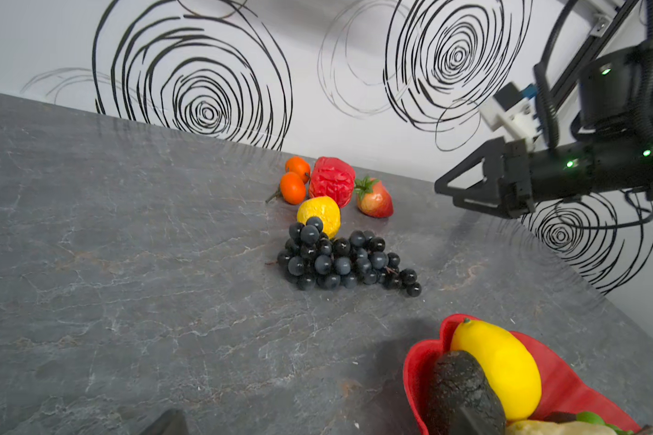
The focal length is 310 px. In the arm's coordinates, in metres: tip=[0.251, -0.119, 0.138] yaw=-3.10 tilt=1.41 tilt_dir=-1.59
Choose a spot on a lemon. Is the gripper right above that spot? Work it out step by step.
Lemon: at (505, 359)
Where the gripper would land: below the picture
Error right in the picture ≈ 0.186 m
Error up in the picture ≈ 0.104 m
Picture right, in the arm's axes = (cos(yaw), sin(yaw)) = (cos(-3.10), sin(-3.10)) = (-0.999, -0.042)
Picture up, in the arm's axes = (-sin(yaw), cos(yaw)) = (0.042, -0.999)
Move = error right × picture right + error up × picture up = 0.186 × (-0.999, -0.042) + 0.104 × (0.042, -0.999) = (-0.181, -0.112) m
Target = tip + move = (0.251, -0.119) + (-0.181, -0.112) = (0.070, -0.231) m
Length of the move = √((-0.181)² + (-0.112)²) = 0.213 m
Lined up (within 0.02 m)? 0.213 ≥ 0.02, so no
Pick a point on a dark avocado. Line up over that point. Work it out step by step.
Dark avocado: at (459, 388)
Where the gripper would land: below the picture
Error right in the picture ≈ 0.135 m
Error up in the picture ≈ 0.076 m
Picture right, in the arm's axes = (cos(yaw), sin(yaw)) = (cos(-3.10), sin(-3.10)) = (-0.999, -0.042)
Picture up, in the arm's axes = (-sin(yaw), cos(yaw)) = (0.042, -0.999)
Move = error right × picture right + error up × picture up = 0.135 × (-0.999, -0.042) + 0.076 × (0.042, -0.999) = (-0.132, -0.082) m
Target = tip + move = (0.251, -0.119) + (-0.132, -0.082) = (0.119, -0.201) m
Length of the move = √((-0.132)² + (-0.082)²) = 0.155 m
Lined up before the move (within 0.02 m)? 0.155 ≥ 0.02, so no
